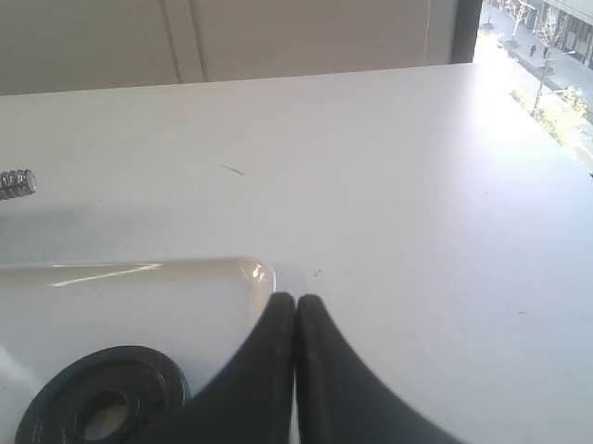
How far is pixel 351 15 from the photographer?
770mm

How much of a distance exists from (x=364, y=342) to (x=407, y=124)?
319mm

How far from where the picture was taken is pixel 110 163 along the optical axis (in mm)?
542

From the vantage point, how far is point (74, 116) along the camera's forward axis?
2.212 feet

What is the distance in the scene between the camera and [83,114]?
677 millimetres

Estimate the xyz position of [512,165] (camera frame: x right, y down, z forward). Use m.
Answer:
(0.215, -0.033, 0.455)

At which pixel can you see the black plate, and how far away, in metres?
(97, 400), 0.272 metres

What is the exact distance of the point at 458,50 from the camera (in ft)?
2.787

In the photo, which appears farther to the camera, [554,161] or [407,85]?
[407,85]

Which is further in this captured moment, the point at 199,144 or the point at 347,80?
the point at 347,80

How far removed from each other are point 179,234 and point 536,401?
0.986ft

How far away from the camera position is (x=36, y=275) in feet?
1.273

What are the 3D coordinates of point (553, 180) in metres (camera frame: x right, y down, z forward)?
(0.240, -0.017, 0.428)

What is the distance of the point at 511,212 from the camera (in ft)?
1.302

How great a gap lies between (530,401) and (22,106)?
0.775 metres

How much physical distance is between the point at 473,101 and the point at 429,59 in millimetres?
273

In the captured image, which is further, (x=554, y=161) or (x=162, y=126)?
(x=162, y=126)

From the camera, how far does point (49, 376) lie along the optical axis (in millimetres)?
304

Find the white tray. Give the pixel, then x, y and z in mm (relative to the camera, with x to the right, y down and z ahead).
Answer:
(139, 277), at (-127, 64, 373)
